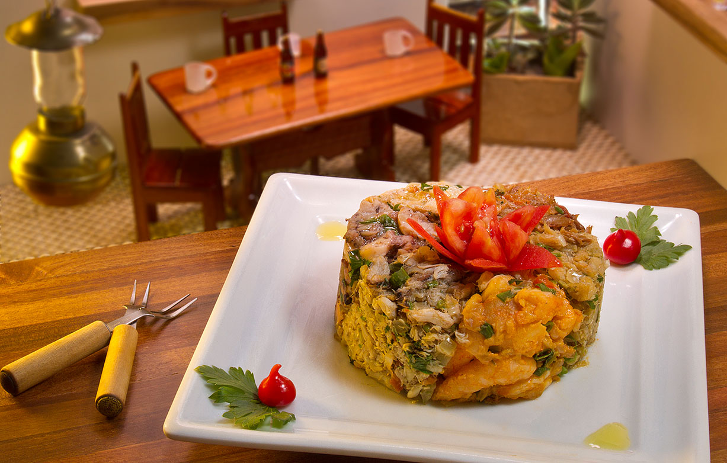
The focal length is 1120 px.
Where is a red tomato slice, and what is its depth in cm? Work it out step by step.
Pixel: (457, 224)
Endpoints: (455, 254), (458, 198)
Apparent size = sqrt((458 - 455)^2 + (254 - 198)^2) = 56 px
Actual size ≈ 2.8 cm
Distance from the camera = focal length * actual size / apparent size = 1120 * 2.8 / 56 = 56.0 cm
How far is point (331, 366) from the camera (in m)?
0.567
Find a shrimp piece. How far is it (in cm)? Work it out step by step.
Pixel: (483, 377)
Endpoints: (432, 395), (535, 362)
Apparent size = sqrt((535 - 432)^2 + (395 - 362)^2) = 108 px
Actual size ≈ 5.2 cm
Distance from the camera = focal length * actual size / apparent size = 1120 * 5.2 / 108 = 53.9 cm
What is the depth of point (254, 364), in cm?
55.3
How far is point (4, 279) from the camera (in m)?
0.634
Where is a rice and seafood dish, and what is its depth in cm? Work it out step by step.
Pixel: (468, 291)
Endpoints: (339, 289), (601, 293)
Apparent size = sqrt((601 - 339)^2 + (293 - 289)^2) = 262 px
Actual size ≈ 12.9 cm
Distance from the camera = focal length * actual size / apparent size = 1120 * 12.9 / 262 = 55.1 cm
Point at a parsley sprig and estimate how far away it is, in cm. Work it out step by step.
Pixel: (241, 398)
Endpoints: (199, 366), (281, 427)
Apparent size = sqrt((281 - 199)^2 + (427 - 366)^2) = 102 px
Actual size ≈ 4.7 cm
Distance from the camera = focal length * actual size / apparent size = 1120 * 4.7 / 102 = 51.6 cm
